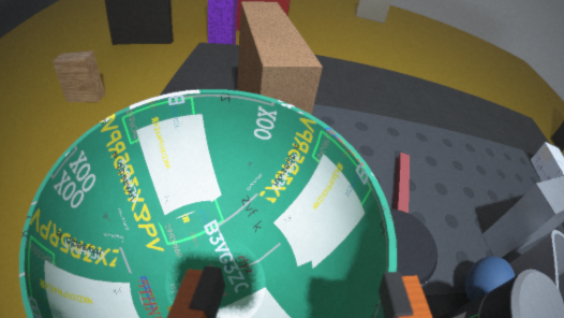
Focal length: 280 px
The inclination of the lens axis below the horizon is 46 deg.
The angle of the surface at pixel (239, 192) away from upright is 43 deg.
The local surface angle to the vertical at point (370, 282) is 7 deg.
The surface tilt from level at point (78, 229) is 73 deg.
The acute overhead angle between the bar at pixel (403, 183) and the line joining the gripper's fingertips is 76 deg.
